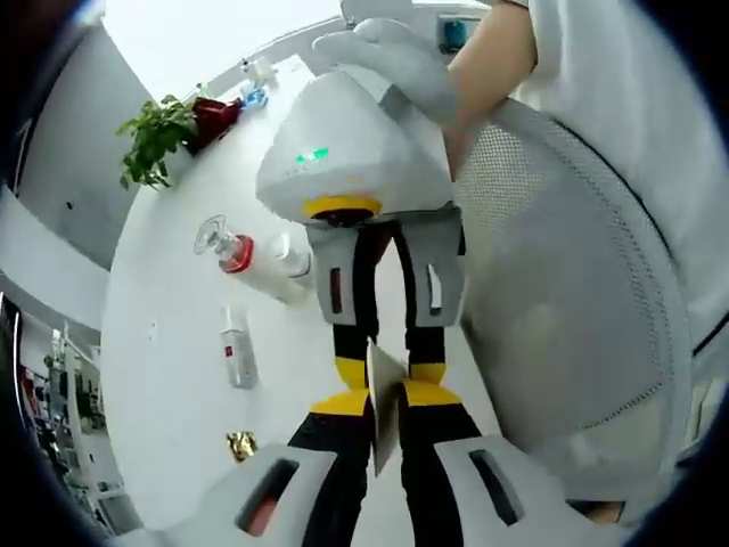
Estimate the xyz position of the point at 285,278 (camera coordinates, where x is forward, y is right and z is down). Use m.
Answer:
(0.279, -0.101, 0.007)

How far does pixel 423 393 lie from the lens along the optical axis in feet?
0.30

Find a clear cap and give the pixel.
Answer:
[228, 245]

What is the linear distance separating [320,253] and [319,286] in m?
0.02

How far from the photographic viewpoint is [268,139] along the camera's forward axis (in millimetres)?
535

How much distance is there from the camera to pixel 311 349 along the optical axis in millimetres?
293

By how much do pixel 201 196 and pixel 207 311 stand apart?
1.194 feet

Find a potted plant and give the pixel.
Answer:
[154, 131]

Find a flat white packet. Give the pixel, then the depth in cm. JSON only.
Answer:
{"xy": [381, 413], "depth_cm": 9.5}

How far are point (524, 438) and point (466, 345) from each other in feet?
0.48

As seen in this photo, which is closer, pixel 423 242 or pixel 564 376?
pixel 423 242

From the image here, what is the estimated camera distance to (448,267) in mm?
120

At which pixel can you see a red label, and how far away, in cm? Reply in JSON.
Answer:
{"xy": [234, 348], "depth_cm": 28.7}

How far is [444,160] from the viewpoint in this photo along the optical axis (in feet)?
0.26

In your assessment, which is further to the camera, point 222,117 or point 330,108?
point 222,117

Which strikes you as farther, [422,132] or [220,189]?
[220,189]

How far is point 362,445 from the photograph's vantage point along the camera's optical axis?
0.06 metres

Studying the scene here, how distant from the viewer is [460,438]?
56mm

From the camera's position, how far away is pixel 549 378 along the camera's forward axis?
0.21 metres

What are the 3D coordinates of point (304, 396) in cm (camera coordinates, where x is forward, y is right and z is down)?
(27.0, -8.1, 15.6)

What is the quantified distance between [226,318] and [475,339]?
34.7cm

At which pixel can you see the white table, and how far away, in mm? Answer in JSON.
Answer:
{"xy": [171, 342], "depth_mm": 352}

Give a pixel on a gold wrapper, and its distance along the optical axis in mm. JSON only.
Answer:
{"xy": [240, 445], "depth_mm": 251}
